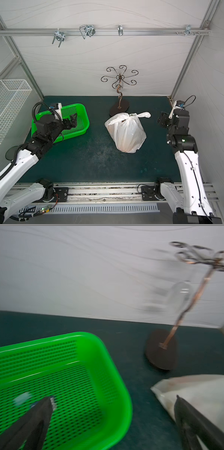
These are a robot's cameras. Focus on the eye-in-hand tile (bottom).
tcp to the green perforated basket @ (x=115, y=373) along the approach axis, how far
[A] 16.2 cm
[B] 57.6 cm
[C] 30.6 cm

A

